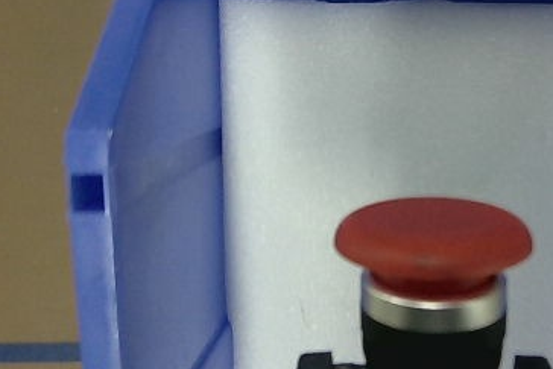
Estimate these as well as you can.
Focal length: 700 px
Tell me the actual length of the red button.
3.9 cm
From the camera, how far is the red button?
13.4 cm
